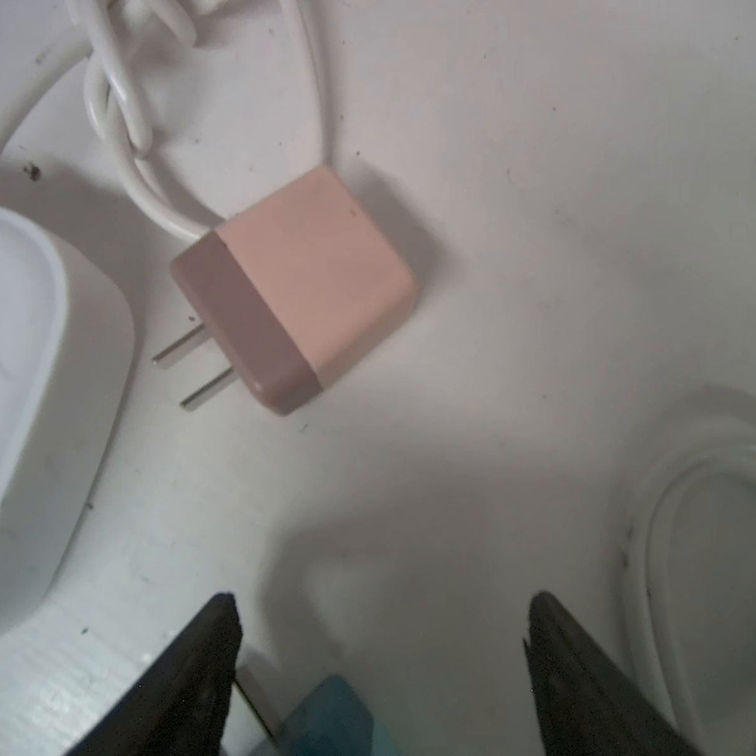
The forward offset of the pink two-tone plug at [305, 288] from the gripper's fingertips along the gripper's pointing direction is 1.3 in.
The gripper-frame move from the fingertips to the small teal plastic block plug at [331, 716] is 0.5 in left, 0.9 in down and 0.3 in back.
